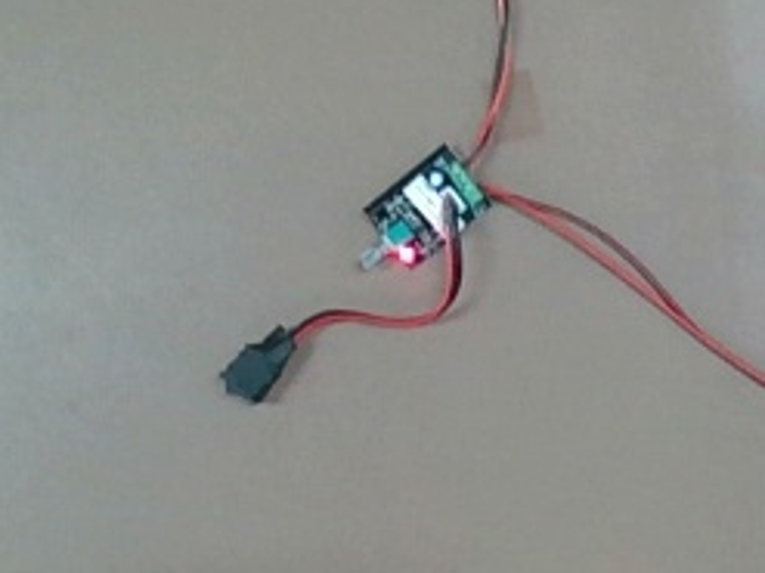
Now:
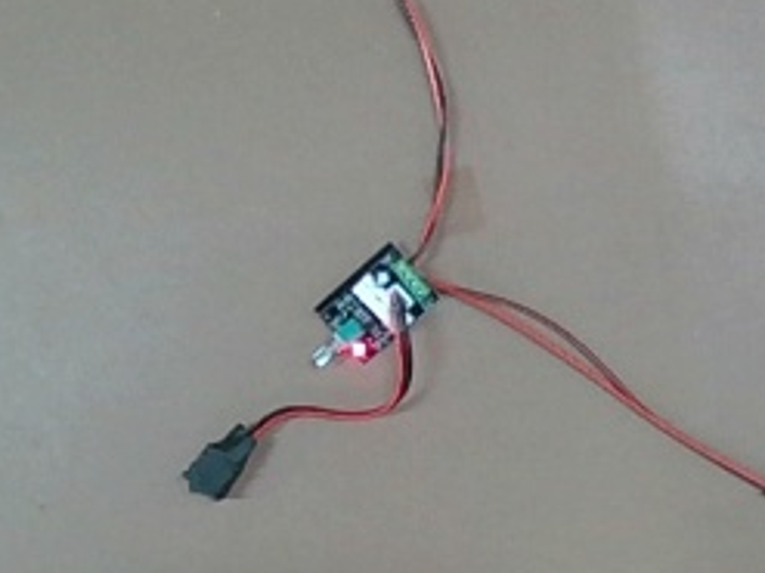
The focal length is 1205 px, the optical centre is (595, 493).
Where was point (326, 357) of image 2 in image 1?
[373, 260]
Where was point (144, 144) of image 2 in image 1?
[195, 31]
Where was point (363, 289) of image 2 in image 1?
[415, 191]
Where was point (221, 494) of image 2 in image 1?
[258, 397]
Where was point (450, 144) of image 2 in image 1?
[511, 45]
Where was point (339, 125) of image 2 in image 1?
[397, 21]
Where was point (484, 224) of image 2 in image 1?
[542, 131]
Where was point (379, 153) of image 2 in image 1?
[437, 52]
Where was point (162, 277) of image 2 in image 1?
[207, 170]
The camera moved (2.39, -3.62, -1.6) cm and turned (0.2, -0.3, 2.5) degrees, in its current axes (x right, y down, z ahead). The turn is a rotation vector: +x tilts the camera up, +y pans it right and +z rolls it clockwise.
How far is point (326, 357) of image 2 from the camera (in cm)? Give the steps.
Same point in image 1: (373, 260)
Lens distortion: small
Without the rotation = (373, 260) rotated by (-0.2, 0.3, -2.5) degrees = (370, 274)
Shift in y = 274 - 357 = -83 px
Pixels from centre = 274 - 493 = -219 px
Depth = (focal length * move down - pixels from centre * move ahead) / shift = (1205 * (-3.62) - (-219) * (-1.6)) / (-83) = (-4362.1 - 350.4) / (-83) = -4712.5 / (-83) = 56.8 cm
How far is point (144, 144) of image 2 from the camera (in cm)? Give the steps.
Same point in image 1: (195, 31)
Lens distortion: small
Without the rotation = (195, 31) rotated by (-0.2, 0.3, -2.5) degrees = (183, 54)
Shift in y = 54 - 144 = -90 px
Pixels from centre = 54 - 493 = -439 px
Depth = (focal length * move down - pixels from centre * move ahead) / shift = (1205 * (-3.62) - (-439) * (-1.6)) / (-90) = (-4362.1 - 702.4) / (-90) = -5064.5 / (-90) = 56.3 cm
